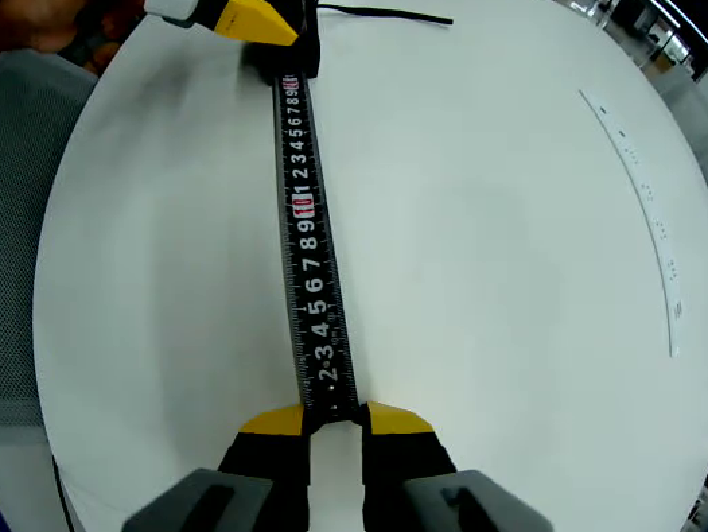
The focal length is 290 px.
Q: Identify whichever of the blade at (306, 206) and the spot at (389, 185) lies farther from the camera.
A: The spot at (389, 185).
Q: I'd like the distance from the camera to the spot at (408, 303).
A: 138 millimetres.
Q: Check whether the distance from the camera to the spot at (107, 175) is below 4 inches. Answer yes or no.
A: No.
